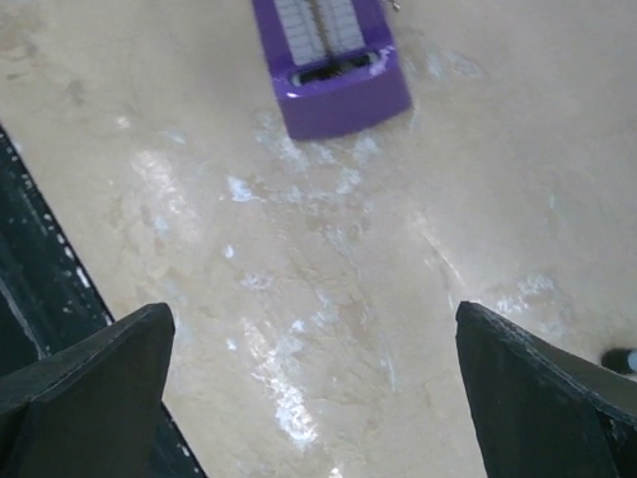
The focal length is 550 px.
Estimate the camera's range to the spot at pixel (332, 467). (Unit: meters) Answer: 0.403
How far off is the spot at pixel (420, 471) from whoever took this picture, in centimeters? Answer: 39.3
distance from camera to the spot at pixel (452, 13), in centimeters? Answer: 40.4
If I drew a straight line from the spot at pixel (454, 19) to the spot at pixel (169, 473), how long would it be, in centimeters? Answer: 40.1
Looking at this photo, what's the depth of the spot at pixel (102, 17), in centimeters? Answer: 44.7
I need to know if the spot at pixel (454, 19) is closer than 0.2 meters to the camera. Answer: No.
